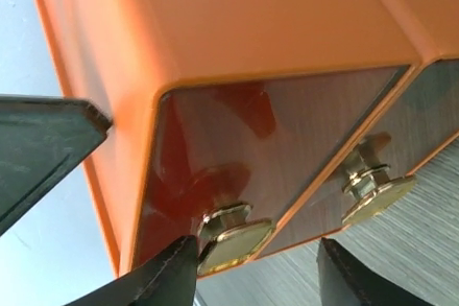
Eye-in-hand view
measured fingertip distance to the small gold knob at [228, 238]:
0.01 m.
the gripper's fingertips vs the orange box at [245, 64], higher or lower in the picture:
Lower.
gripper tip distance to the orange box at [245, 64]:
0.08 m.
